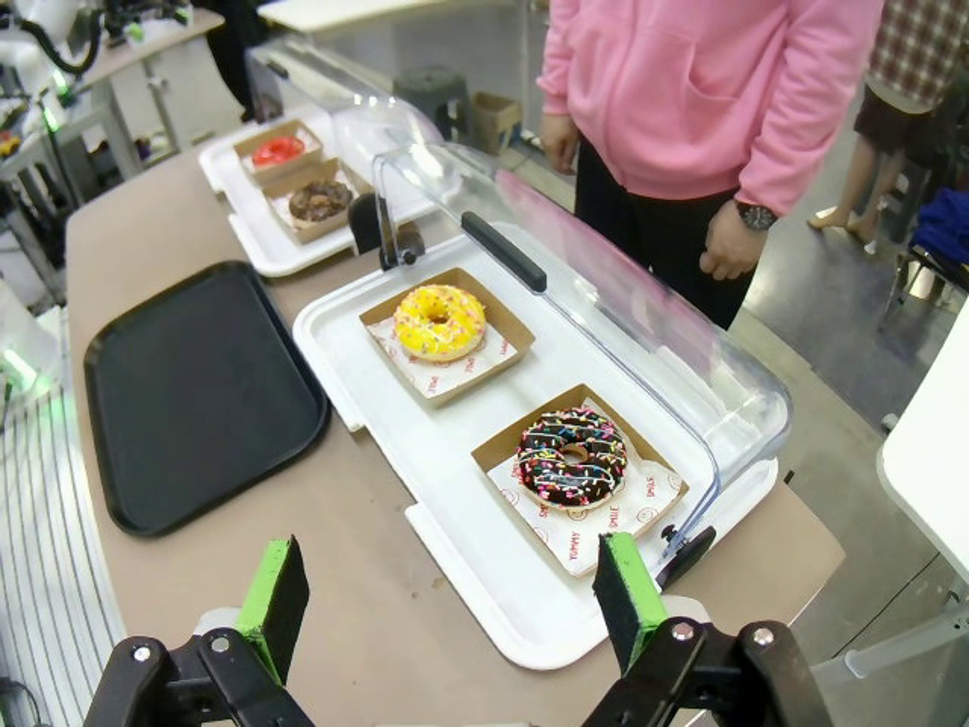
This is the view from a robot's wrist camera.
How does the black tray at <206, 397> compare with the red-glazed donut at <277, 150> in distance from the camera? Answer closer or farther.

closer

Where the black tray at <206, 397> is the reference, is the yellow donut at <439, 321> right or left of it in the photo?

right

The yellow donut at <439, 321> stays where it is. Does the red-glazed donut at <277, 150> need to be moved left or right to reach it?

right

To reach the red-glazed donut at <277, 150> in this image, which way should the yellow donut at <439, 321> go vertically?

up

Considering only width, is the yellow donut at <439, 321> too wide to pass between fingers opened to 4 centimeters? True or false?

true

